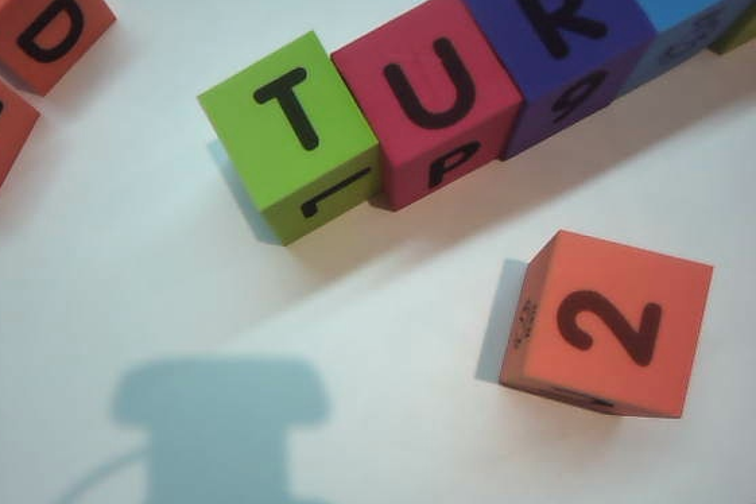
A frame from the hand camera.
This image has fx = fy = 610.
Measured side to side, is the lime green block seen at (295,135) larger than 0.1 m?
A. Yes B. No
B
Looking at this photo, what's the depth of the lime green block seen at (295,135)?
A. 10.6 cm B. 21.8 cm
B
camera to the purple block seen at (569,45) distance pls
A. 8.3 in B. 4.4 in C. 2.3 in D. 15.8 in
A
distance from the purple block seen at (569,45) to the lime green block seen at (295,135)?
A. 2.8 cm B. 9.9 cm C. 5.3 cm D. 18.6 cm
B
